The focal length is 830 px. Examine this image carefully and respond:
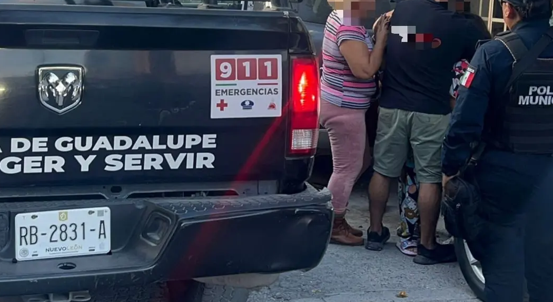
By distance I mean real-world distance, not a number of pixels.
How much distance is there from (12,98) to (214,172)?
80 centimetres

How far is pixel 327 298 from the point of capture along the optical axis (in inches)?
175

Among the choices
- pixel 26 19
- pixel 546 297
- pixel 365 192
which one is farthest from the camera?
pixel 365 192

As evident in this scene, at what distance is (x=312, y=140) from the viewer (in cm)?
334

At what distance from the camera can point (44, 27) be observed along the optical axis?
9.39 ft

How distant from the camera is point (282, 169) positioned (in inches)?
129

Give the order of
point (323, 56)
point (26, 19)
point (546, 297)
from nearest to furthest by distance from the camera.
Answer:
point (26, 19) < point (546, 297) < point (323, 56)

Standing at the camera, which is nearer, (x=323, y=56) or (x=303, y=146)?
(x=303, y=146)

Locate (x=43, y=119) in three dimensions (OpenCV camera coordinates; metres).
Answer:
(-0.82, -0.11, 2.90)

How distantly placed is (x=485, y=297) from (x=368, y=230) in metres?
1.85

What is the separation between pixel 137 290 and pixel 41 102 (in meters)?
1.80

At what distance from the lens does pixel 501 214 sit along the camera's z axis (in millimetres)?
3350

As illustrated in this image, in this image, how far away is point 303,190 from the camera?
11.1 ft

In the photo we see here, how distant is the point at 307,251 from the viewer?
322 cm

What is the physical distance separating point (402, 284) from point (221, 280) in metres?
1.73

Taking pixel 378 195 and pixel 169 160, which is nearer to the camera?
pixel 169 160

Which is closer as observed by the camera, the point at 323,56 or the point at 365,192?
the point at 323,56

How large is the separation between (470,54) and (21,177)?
9.44 feet

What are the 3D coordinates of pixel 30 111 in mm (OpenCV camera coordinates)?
(-864, -138, 2885)

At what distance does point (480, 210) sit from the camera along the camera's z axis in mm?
3387

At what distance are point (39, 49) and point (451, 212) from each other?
5.80 feet

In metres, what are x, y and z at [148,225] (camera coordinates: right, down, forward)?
(-0.48, 0.28, 3.06)

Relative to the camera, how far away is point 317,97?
331 cm
